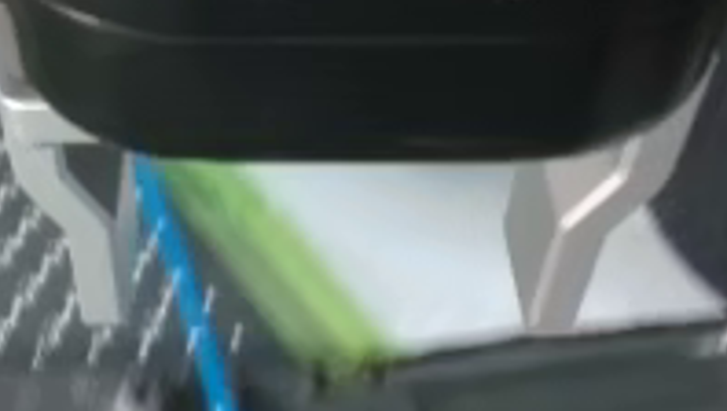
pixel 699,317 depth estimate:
62.7 centimetres.
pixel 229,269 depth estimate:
42.9 centimetres.
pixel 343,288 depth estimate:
46.1 centimetres.
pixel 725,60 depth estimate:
70.5 centimetres.
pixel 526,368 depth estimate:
49.1 centimetres.
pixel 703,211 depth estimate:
69.6 centimetres.
